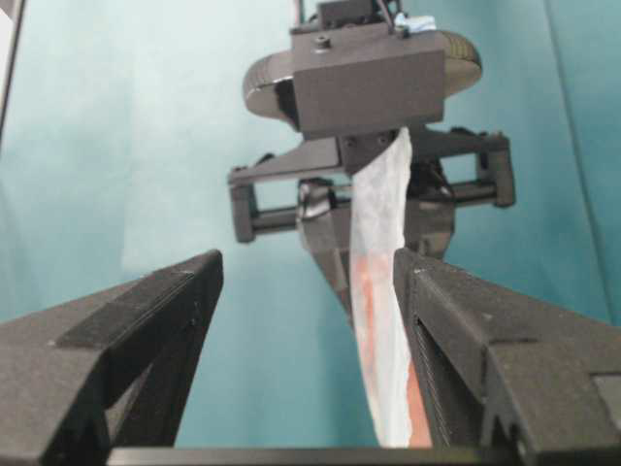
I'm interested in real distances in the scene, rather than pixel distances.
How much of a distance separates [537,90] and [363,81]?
0.949 ft

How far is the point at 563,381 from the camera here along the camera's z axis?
7.8 centimetres

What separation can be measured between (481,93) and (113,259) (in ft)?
1.01

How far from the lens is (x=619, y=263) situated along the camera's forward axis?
420 mm

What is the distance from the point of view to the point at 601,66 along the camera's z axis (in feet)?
1.54

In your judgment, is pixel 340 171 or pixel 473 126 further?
pixel 473 126

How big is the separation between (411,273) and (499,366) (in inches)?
1.95

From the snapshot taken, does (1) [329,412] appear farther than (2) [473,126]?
No

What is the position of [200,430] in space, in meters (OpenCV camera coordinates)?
(-0.071, 0.126, 0.422)

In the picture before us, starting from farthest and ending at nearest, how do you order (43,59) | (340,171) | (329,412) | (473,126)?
(43,59) > (473,126) > (329,412) > (340,171)

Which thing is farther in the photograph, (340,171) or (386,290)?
(340,171)

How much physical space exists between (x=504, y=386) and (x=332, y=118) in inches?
6.92

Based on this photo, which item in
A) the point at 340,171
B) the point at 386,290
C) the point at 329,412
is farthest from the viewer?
the point at 329,412

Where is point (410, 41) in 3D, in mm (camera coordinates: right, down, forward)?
(39, -75, 234)

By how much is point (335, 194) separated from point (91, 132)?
0.28m

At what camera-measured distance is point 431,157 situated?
32.3 centimetres

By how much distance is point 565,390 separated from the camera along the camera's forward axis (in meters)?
0.08

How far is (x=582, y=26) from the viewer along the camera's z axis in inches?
19.08

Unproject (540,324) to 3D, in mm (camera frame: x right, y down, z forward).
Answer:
(35, 12, 95)

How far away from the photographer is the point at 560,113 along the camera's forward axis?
46.4 cm

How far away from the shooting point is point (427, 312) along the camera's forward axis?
0.12 meters

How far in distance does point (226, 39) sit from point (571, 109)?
0.28m

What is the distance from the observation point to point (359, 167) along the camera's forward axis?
0.30 metres
